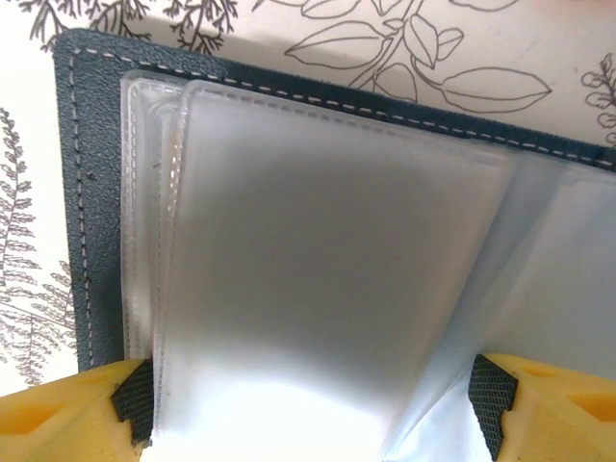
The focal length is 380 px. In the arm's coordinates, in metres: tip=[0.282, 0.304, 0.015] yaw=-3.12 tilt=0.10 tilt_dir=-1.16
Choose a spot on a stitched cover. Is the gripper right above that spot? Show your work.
Stitched cover: pixel (91, 192)
Spot straight below the gripper: (315, 373)
Gap right in the image ≈ -0.047 m
Gap up in the image ≈ 0.047 m
Image right, in the arm's axes = (cos(yaw), sin(yaw)) = (cos(-3.12), sin(-3.12)) = (-1.000, -0.022)
Image up, in the arm's axes = (-sin(yaw), cos(yaw)) = (0.022, -1.000)
Move = gap right × image right + gap up × image up = -0.047 × (-1.000, -0.022) + 0.047 × (0.022, -1.000) = (0.048, -0.046) m
New position = tip + move = (0.282, 0.304) + (0.048, -0.046) = (0.330, 0.258) m
Distance to move = √(0.048² + (-0.046)²) = 0.066 m
Lined up (within 0.02 m)? 0.066 ≥ 0.02, so no
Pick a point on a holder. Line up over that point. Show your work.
Holder: pixel (289, 91)
Spot straight below the gripper: (315, 373)
Gap right in the image ≈ -0.005 m
Gap up in the image ≈ 0.066 m
Image right, in the arm's axes = (cos(yaw), sin(yaw)) = (cos(-3.12), sin(-3.12)) = (-1.000, -0.022)
Image up, in the arm's axes = (-sin(yaw), cos(yaw)) = (0.022, -1.000)
Move = gap right × image right + gap up × image up = -0.005 × (-1.000, -0.022) + 0.066 × (0.022, -1.000) = (0.006, -0.066) m
New position = tip + move = (0.282, 0.304) + (0.006, -0.066) = (0.288, 0.238) m
Distance to move = √(0.006² + (-0.066)²) = 0.066 m
Lined up to begin with (within 0.02 m)? 0.066 ≥ 0.02, so no
